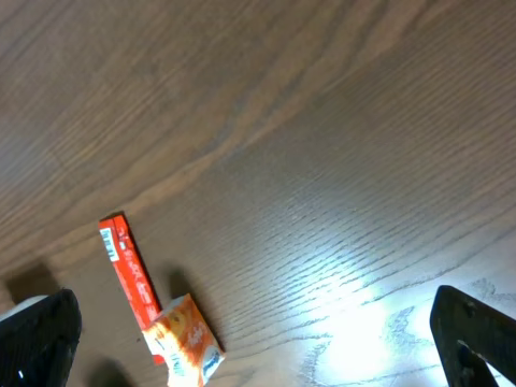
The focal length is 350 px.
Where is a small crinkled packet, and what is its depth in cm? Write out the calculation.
Position in the image: (180, 338)
Endpoints: (163, 357), (210, 330)
Span in pixels = √((210 − 163)² + (357 − 330)²) = 54 px
Actual span ≈ 5.0 cm
Distance from the camera = focal length × actual span / span in pixels = 350 × 5.0 / 54 = 32.4 cm
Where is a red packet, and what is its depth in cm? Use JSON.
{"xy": [115, 231], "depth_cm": 33.8}
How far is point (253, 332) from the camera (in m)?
0.327
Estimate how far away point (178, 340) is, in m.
0.294
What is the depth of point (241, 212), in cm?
30.2
